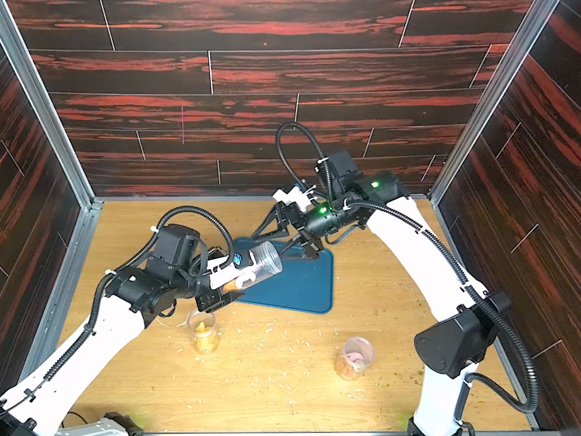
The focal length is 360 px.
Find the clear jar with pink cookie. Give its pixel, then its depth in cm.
(357, 358), 83.7 cm
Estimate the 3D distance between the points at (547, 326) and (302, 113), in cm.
76.0
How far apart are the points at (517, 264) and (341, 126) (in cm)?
55.8
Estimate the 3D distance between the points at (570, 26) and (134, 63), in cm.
95.4
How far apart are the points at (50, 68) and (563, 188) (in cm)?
120.1
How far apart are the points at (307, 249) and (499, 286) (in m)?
0.625
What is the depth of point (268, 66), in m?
0.889
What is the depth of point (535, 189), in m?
0.825
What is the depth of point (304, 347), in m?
0.902
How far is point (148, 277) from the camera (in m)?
0.552
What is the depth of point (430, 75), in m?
0.920
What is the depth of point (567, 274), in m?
0.744
